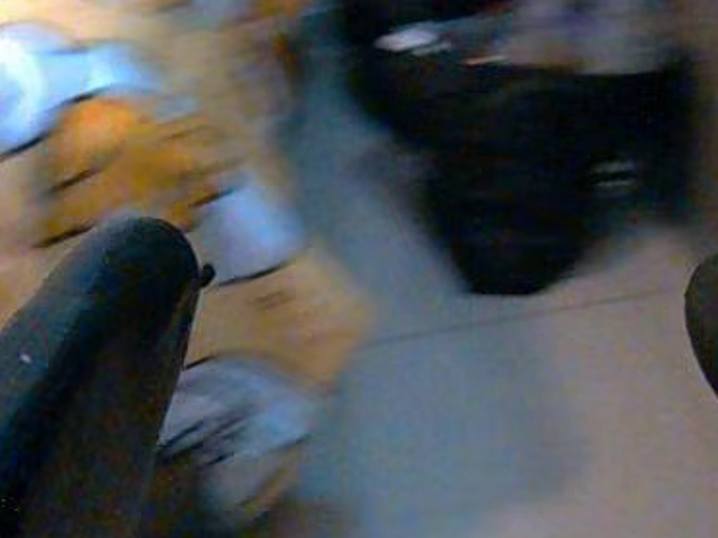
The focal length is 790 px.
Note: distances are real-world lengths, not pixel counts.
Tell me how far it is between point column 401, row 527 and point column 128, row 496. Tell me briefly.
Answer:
Estimated: 33.2 in.
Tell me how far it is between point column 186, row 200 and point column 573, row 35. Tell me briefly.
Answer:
Estimated: 24.6 in.
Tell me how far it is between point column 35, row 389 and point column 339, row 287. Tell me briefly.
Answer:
Estimated: 25.3 in.
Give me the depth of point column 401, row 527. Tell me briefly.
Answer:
34.8 in from the camera.
